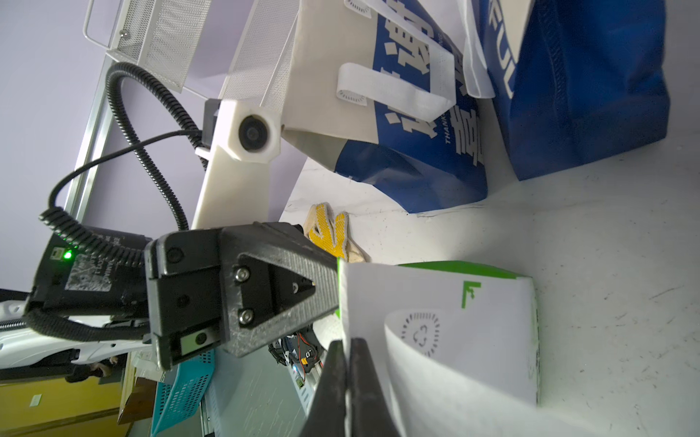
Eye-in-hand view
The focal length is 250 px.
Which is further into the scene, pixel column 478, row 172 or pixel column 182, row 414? pixel column 182, row 414
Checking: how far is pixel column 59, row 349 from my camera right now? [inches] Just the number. 11.6
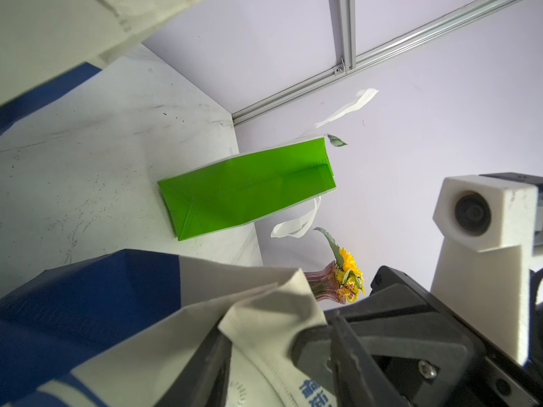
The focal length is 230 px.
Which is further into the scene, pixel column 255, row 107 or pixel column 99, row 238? pixel column 255, row 107
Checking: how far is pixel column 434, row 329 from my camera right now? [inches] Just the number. 4.2
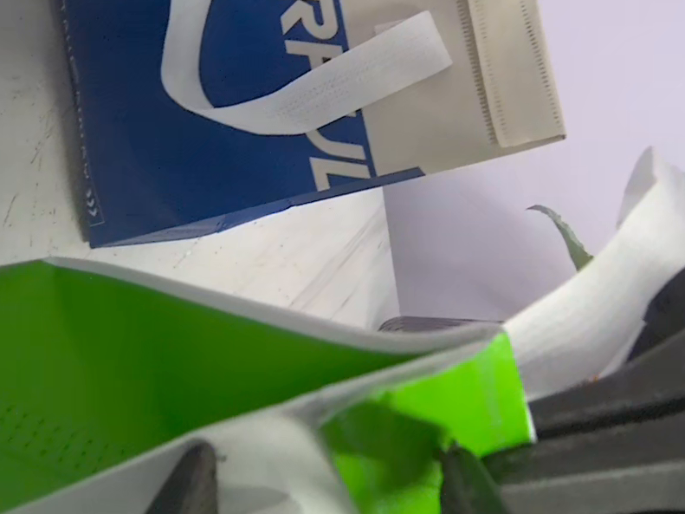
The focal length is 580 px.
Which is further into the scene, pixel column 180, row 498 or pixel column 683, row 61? pixel column 683, row 61
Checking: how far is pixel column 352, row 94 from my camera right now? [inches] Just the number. 10.0
